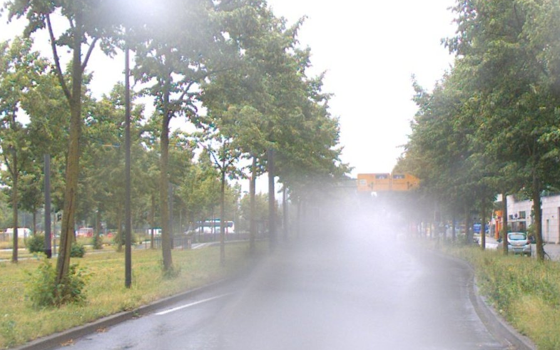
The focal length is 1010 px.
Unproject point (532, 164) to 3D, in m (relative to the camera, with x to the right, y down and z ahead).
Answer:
(9.10, -0.39, 35.73)

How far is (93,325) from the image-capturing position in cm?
1508

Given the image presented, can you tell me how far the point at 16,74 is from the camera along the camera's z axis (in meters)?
48.0

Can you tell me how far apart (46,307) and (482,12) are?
1491 centimetres

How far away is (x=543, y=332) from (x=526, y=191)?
80.9 ft

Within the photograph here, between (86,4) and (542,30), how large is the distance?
7316 mm

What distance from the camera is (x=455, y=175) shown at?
68.2 m

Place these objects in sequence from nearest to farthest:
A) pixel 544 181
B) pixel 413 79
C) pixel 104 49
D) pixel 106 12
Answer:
pixel 106 12, pixel 104 49, pixel 544 181, pixel 413 79

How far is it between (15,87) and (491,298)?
3291cm

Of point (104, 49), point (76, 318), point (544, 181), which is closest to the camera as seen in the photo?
point (76, 318)

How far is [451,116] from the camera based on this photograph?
157 feet

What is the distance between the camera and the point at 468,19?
26713 mm

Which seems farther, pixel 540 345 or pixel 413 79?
pixel 413 79

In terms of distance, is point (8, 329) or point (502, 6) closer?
point (8, 329)

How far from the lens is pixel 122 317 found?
16.8 meters

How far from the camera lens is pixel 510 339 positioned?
14.8 meters

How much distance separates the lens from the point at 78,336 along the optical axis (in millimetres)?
14058

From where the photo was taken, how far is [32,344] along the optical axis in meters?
12.5

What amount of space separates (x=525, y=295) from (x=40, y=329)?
341 inches

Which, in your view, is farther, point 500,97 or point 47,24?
point 500,97

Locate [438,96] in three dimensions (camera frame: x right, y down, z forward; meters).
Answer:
(7.55, -3.59, 48.08)

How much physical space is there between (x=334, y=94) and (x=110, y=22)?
31121mm

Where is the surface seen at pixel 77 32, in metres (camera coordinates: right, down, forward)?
(-3.55, -2.39, 18.68)
